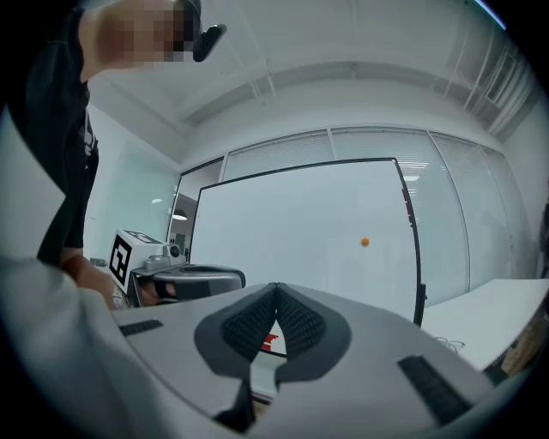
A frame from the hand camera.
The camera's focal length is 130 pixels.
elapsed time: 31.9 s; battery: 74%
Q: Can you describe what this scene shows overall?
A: A fisheye view from a gripper looks across a bright indoor room with white walls and glass partitions. A person in dark clothing stands at the left, near a white item with a black square marker pattern. Straight ahead is a large framed panel, and a pale table surface is at the right.
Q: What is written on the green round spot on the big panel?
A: The spot is orange, with no visible writing.
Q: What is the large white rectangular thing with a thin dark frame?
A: It is a whiteboard.
Q: How much distance separates the camera from point <317, 117> in metres?
A: Approximately 1.12 meters
Q: Is point <237, 128> in excess of 2 meters from the lens? Answer yes or no.
A: No
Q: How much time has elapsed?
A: 31.9 s
Q: Do you think the whiteboard at <283, 224> or the point at <364, 243> is closer to the camera?
A: The point at <364, 243>
